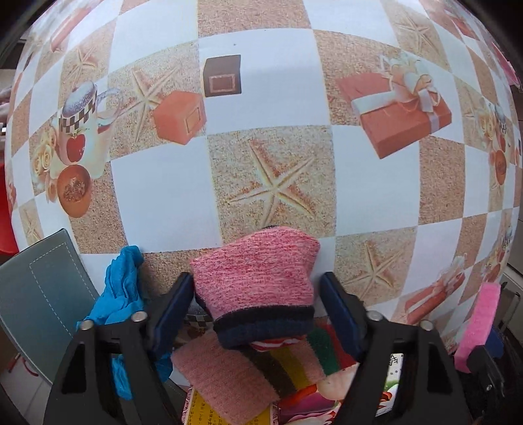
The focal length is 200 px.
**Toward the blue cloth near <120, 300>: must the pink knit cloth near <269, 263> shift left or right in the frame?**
Left.

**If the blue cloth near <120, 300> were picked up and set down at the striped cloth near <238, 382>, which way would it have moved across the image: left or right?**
Right.

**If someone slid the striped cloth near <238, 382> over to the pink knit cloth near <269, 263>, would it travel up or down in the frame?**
Up.

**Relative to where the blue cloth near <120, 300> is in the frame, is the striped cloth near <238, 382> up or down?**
Down.

